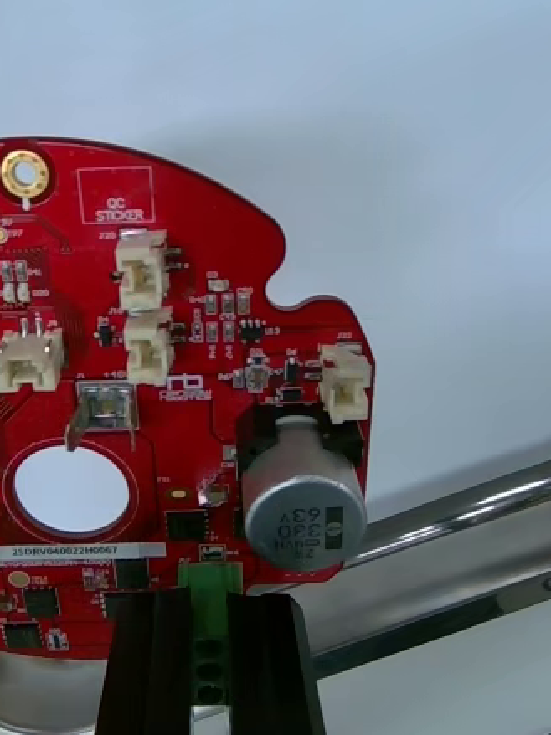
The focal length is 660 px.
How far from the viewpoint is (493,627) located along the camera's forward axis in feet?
0.891

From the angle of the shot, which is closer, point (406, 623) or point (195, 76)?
point (195, 76)

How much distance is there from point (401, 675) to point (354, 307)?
0.158 metres

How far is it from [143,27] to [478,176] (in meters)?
0.100

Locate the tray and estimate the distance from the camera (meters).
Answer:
(499, 509), 0.233 meters

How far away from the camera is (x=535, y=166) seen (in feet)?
0.621

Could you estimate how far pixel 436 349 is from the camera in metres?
0.207

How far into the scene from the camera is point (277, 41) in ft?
0.513

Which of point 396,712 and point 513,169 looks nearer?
point 513,169

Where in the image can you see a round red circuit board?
[79, 389]

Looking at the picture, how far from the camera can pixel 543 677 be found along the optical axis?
0.292m

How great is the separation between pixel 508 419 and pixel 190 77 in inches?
5.87

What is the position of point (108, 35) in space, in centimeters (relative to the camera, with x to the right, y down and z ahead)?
(-3.9, -7.8, 14.6)

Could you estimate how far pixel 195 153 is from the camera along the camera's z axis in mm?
163

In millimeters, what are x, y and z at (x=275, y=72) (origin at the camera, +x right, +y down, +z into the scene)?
(0, -74, 160)

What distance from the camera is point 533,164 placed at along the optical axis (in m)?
0.189

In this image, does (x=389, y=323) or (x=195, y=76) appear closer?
(x=195, y=76)

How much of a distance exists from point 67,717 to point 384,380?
0.452ft

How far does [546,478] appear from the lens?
0.238 meters
